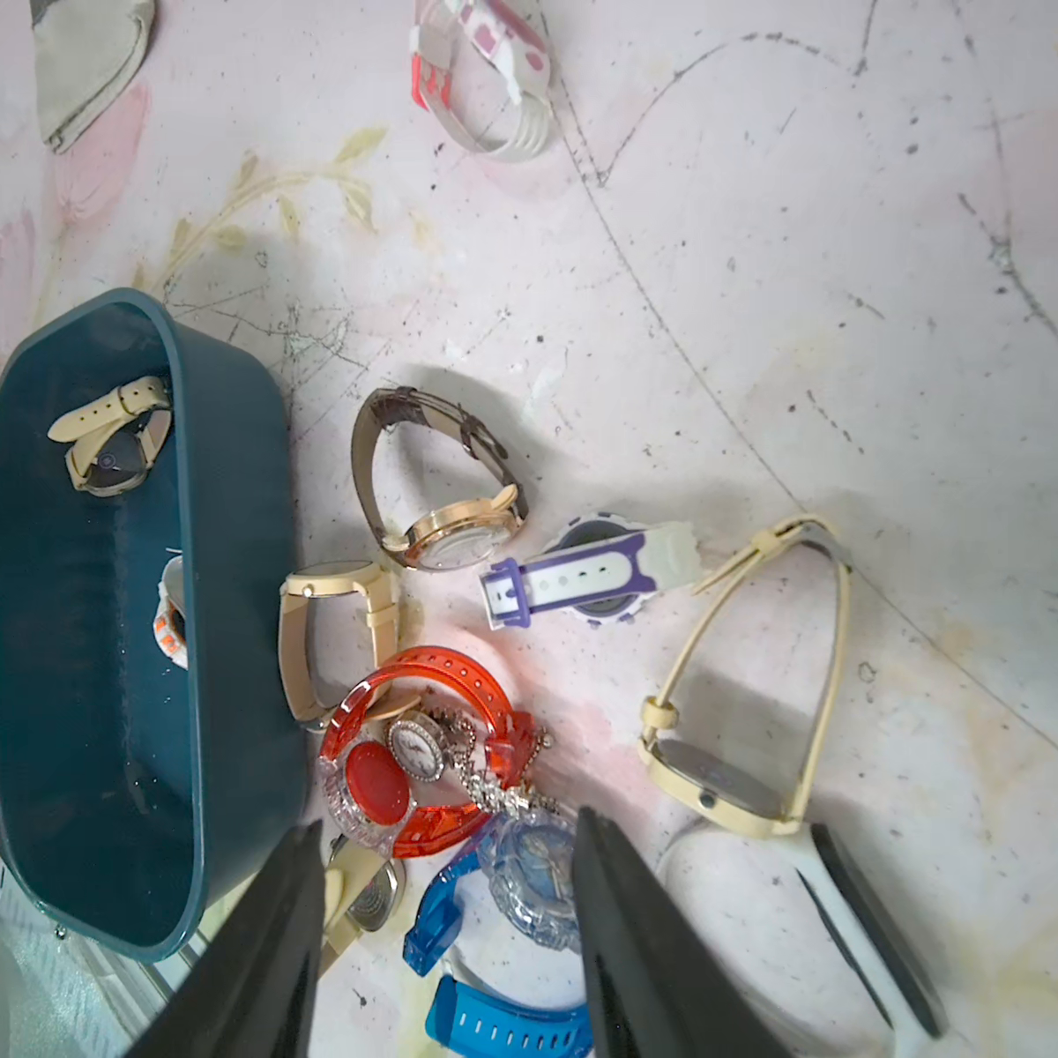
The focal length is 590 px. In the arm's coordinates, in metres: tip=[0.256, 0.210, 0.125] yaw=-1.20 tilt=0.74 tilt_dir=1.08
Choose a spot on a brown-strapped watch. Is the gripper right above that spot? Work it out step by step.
Brown-strapped watch: pixel (429, 477)
Spot straight below the gripper: (628, 710)
Gap right in the picture: about -0.075 m
Gap up in the picture: about 0.075 m
Picture right, in the arm's axes = (cos(yaw), sin(yaw)) = (cos(-1.20), sin(-1.20)) = (0.362, -0.932)
Picture up, in the arm's axes = (-sin(yaw), cos(yaw)) = (0.932, 0.362)
Move = gap right * picture right + gap up * picture up = -0.075 * (0.362, -0.932) + 0.075 * (0.932, 0.362) = (0.043, 0.097) m
New position = tip + move = (0.256, 0.210) + (0.043, 0.097) = (0.299, 0.307) m
Distance to move = sqrt(0.043^2 + 0.097^2) = 0.106 m
Lined up (within 0.02 m)? 0.106 >= 0.02, so no
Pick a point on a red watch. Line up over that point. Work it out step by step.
Red watch: pixel (376, 784)
Spot straight below the gripper: (628, 710)
Gap right in the picture: about -0.078 m
Gap up in the picture: about -0.028 m
Picture right, in the arm's axes = (cos(yaw), sin(yaw)) = (cos(-1.20), sin(-1.20)) = (0.362, -0.932)
Picture up, in the arm's axes = (-sin(yaw), cos(yaw)) = (0.932, 0.362)
Move = gap right * picture right + gap up * picture up = -0.078 * (0.362, -0.932) + (-0.028) * (0.932, 0.362) = (-0.054, 0.063) m
New position = tip + move = (0.256, 0.210) + (-0.054, 0.063) = (0.202, 0.273) m
Distance to move = sqrt((-0.054)^2 + 0.063^2) = 0.083 m
Lined up already (within 0.02 m)? 0.083 >= 0.02, so no
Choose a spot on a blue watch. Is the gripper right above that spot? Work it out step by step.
Blue watch: pixel (532, 875)
Spot straight below the gripper: (628, 710)
Gap right in the picture: about -0.022 m
Gap up in the picture: about -0.044 m
Picture right, in the arm's axes = (cos(yaw), sin(yaw)) = (cos(-1.20), sin(-1.20)) = (0.362, -0.932)
Picture up, in the arm's axes = (-sin(yaw), cos(yaw)) = (0.932, 0.362)
Move = gap right * picture right + gap up * picture up = -0.022 * (0.362, -0.932) + (-0.044) * (0.932, 0.362) = (-0.049, 0.005) m
New position = tip + move = (0.256, 0.210) + (-0.049, 0.005) = (0.207, 0.215) m
Distance to move = sqrt((-0.049)^2 + 0.005^2) = 0.049 m
Lined up (within 0.02 m)? 0.049 >= 0.02, so no
